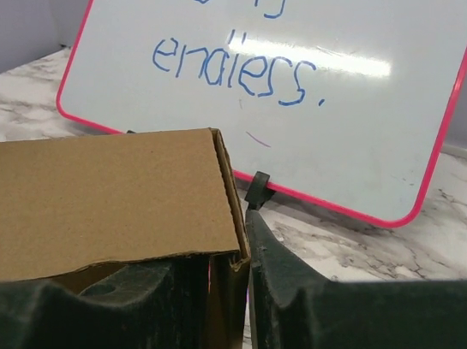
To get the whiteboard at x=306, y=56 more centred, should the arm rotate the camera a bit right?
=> yes
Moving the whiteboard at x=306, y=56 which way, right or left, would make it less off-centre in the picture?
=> left
